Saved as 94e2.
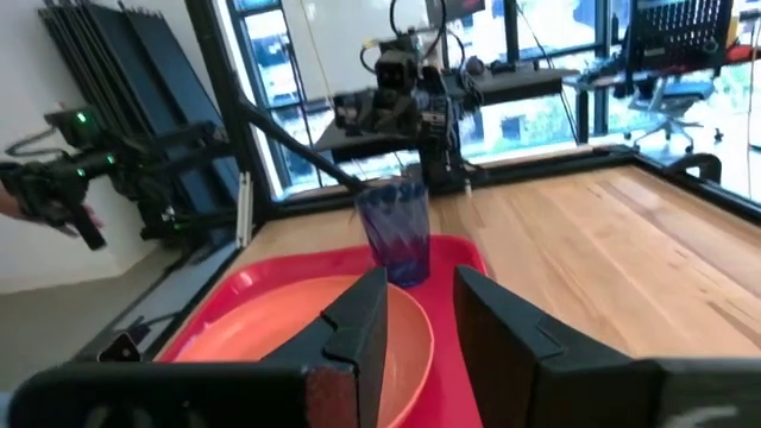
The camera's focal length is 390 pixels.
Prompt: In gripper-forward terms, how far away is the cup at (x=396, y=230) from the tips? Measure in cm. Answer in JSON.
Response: {"result_cm": 31.6}

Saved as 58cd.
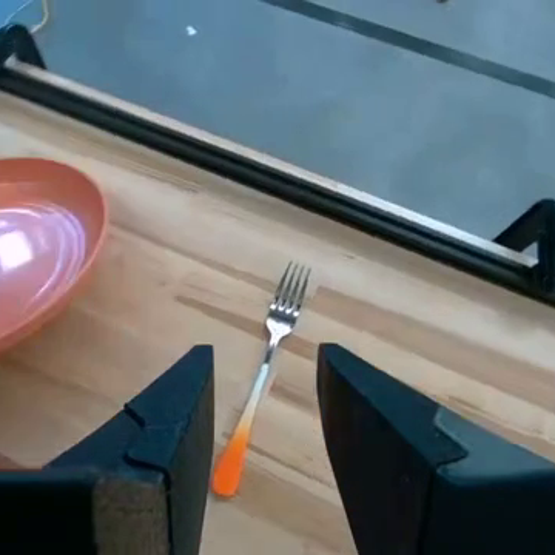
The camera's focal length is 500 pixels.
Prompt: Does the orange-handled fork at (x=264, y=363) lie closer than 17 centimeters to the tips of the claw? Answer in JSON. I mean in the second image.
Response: {"result": false}

